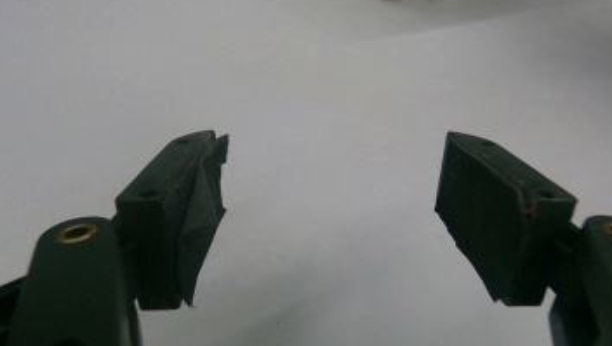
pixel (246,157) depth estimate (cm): 17.8
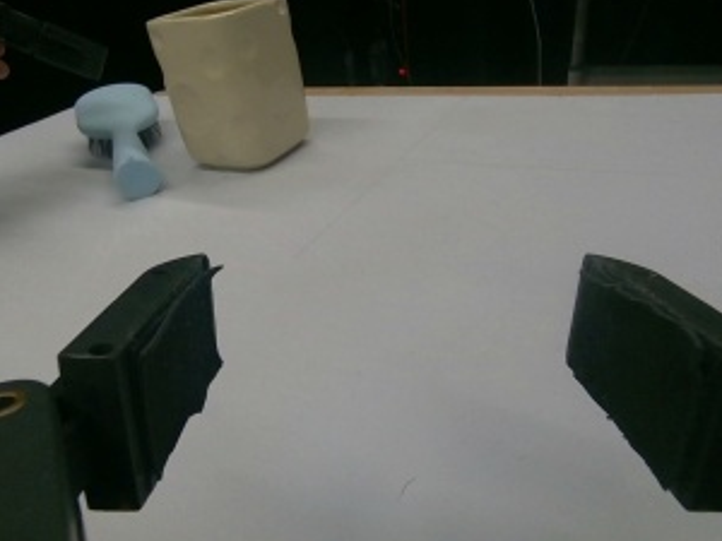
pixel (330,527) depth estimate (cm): 14.8
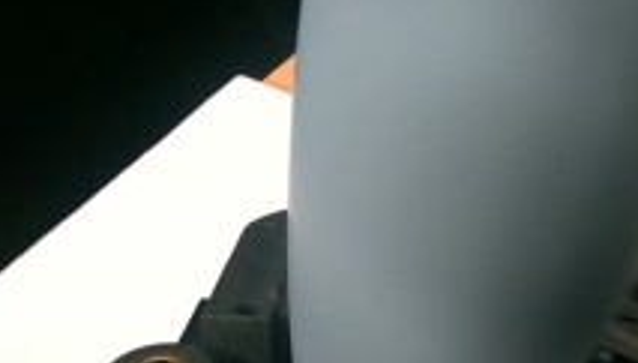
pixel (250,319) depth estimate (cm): 8.0
